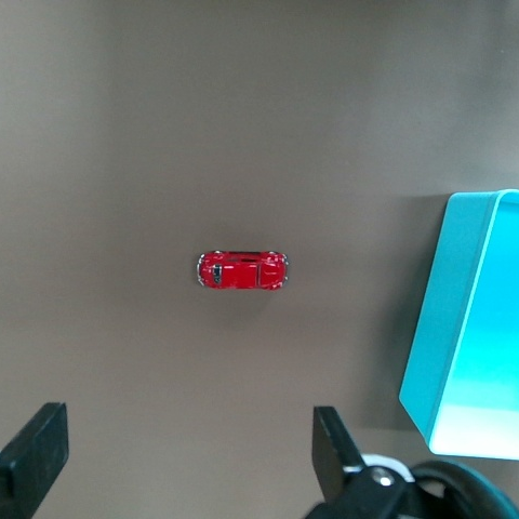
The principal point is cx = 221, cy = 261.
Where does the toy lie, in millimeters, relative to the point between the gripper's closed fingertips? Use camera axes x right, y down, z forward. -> (37, -48, 340)
